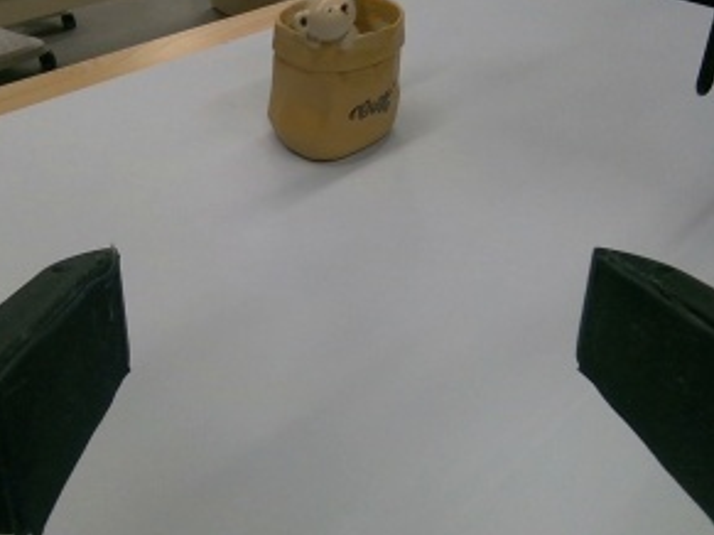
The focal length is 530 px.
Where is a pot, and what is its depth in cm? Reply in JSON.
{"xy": [337, 77], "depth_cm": 29.9}
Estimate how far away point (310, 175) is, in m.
0.329
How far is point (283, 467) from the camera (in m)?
0.199
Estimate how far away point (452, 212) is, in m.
0.300
